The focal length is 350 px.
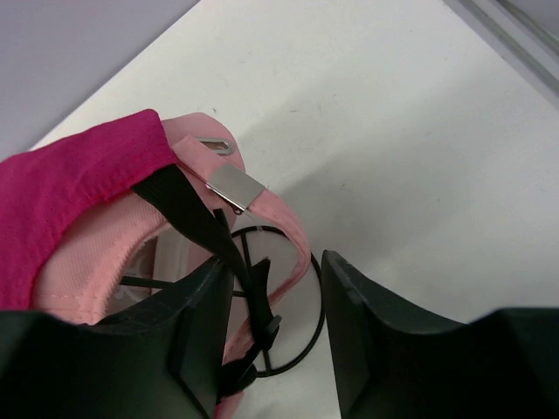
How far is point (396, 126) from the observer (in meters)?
0.324

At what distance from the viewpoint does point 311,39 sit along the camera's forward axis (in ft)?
1.263

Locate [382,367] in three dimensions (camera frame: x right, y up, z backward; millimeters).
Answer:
(19, -29, -63)

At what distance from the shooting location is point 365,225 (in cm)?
31.4

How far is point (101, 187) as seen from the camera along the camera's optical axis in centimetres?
12.8

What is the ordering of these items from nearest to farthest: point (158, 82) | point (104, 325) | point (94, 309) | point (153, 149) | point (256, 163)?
1. point (104, 325)
2. point (94, 309)
3. point (153, 149)
4. point (256, 163)
5. point (158, 82)

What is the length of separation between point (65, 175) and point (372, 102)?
0.945 ft

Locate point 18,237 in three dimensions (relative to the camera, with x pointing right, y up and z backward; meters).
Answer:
(-0.094, -0.011, -0.123)

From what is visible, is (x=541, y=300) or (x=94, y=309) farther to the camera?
(x=541, y=300)

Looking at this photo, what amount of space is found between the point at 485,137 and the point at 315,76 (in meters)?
0.178

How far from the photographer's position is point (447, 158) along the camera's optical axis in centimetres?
29.9

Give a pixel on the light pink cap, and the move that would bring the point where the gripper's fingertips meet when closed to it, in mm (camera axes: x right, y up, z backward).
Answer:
(96,253), offset (-63, 2, 24)

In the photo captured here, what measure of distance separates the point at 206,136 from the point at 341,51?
10.10 inches

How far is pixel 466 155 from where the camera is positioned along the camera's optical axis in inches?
11.57

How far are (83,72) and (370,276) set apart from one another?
482 millimetres

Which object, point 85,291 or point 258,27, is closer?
point 85,291

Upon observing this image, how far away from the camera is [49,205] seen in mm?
126

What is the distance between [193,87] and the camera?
44.1 cm
